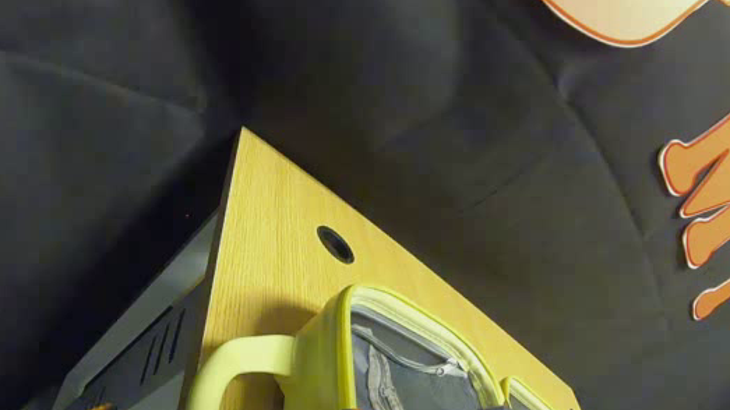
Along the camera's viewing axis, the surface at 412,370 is 35 cm out.
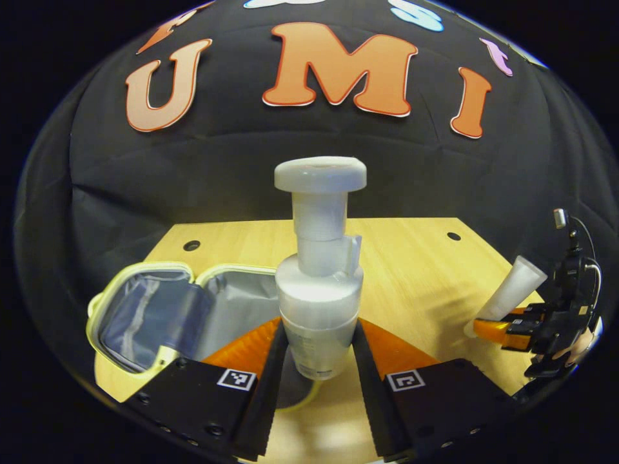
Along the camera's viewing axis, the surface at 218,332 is 32 cm out.
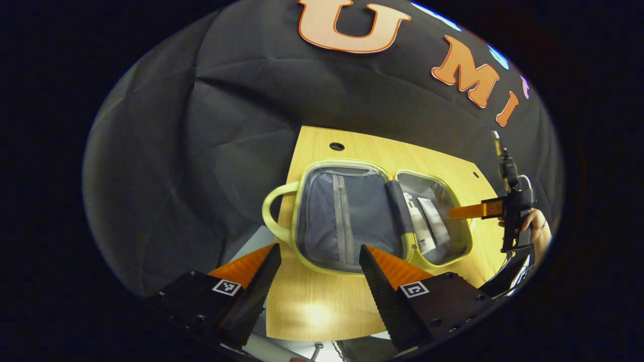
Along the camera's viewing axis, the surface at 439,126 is 54 cm out.
